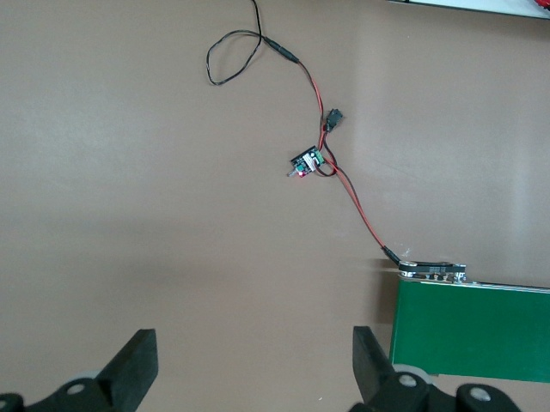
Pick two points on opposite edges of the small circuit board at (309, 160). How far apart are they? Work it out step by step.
Actual size ≈ 6.4 cm
Edge pixels: (289, 173), (321, 153)
Apparent size = √((321 - 289)² + (173 - 153)²) = 38 px
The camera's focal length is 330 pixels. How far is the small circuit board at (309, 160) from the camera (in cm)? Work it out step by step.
Depth = focal length · actual size / apparent size = 330 · 6.4 / 38 = 55.6 cm
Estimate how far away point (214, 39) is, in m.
0.558
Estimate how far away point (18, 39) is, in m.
0.552
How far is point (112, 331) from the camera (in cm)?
59.1
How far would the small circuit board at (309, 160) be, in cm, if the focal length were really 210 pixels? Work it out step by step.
Depth = focal length · actual size / apparent size = 210 · 6.4 / 38 = 35.4 cm
